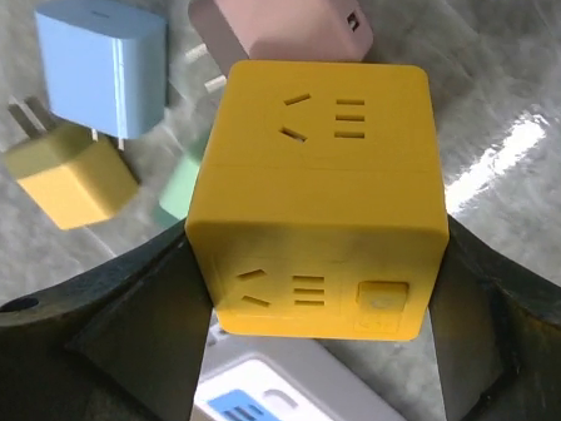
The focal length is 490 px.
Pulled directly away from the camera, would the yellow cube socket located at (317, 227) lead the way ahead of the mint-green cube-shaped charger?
no
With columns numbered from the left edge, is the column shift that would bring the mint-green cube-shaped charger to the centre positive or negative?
positive
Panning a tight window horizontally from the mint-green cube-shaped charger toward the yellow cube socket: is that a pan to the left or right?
right
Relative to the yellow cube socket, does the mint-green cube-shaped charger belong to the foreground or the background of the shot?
the background
